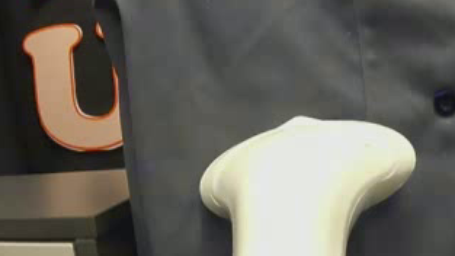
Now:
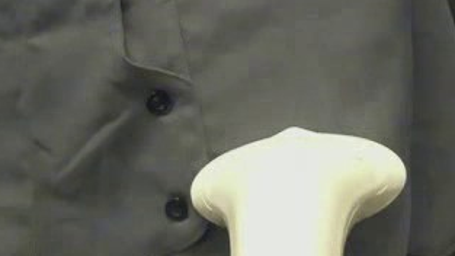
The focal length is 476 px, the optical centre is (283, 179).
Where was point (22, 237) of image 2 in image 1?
out of view
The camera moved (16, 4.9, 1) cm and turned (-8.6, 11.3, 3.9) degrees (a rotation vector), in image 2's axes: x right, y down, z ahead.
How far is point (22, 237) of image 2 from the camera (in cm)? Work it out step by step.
In image 1: out of view, so can't triangulate
Depth ≈ 29.8 cm
